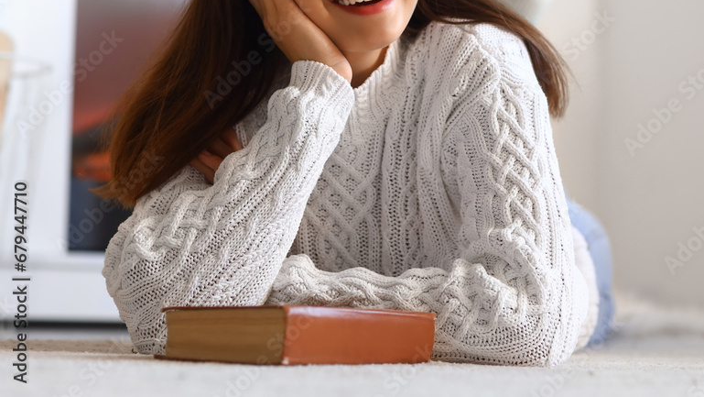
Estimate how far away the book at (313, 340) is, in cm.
170.0
